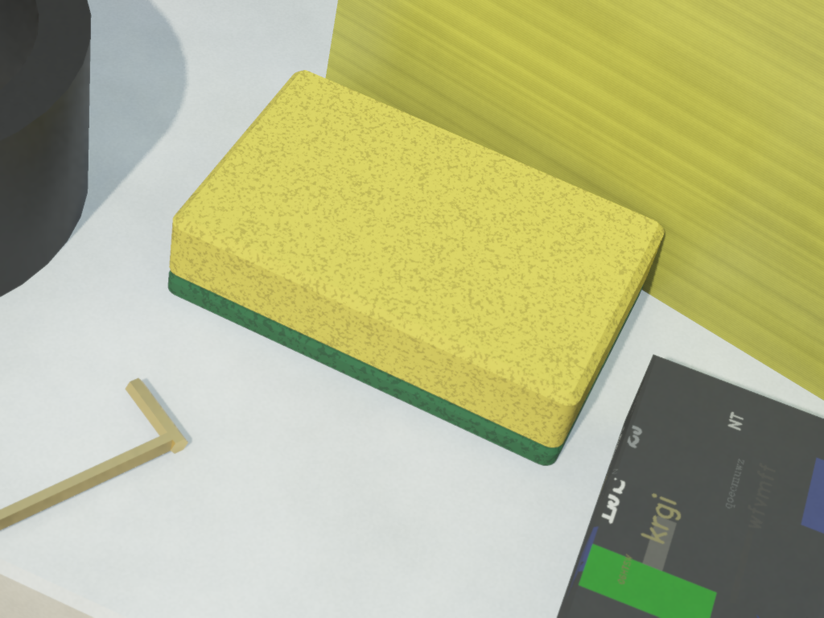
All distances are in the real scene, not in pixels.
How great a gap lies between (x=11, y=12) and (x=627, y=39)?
5.72 inches

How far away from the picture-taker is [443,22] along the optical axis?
1.286 feet

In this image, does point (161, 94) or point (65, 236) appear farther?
point (161, 94)

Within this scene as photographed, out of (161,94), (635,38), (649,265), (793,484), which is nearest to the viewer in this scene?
(793,484)

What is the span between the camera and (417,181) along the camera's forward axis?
0.380 metres

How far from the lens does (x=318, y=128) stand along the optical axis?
38.7 cm

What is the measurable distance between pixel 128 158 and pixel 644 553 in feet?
0.553

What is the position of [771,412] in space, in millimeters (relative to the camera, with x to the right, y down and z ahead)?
(78, 22, 349)

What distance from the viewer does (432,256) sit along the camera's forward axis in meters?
0.365

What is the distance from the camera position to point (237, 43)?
1.447 feet

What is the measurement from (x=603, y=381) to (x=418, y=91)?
0.292 feet

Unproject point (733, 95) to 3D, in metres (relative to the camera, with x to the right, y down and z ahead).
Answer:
(0.070, -0.047, 0.354)

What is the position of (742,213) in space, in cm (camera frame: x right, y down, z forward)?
(7.6, -2.2, 37.2)

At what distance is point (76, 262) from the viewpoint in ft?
1.246

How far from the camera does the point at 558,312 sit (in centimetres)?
36.0

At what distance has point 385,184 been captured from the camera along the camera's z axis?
1.239 ft

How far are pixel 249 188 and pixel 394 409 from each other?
0.198ft

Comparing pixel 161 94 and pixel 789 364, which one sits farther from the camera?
pixel 161 94

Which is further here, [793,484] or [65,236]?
[65,236]

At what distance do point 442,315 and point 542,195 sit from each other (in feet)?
0.158

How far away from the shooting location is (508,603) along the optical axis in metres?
0.338

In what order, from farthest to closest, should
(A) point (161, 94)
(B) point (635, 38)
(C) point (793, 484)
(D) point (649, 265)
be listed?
(A) point (161, 94) → (D) point (649, 265) → (B) point (635, 38) → (C) point (793, 484)

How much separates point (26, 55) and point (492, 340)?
0.134m
